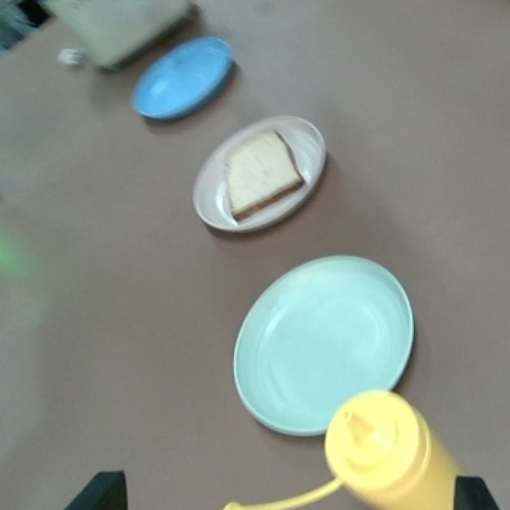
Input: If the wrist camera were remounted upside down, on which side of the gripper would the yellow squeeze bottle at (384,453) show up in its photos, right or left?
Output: left
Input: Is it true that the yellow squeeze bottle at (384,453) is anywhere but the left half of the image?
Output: yes
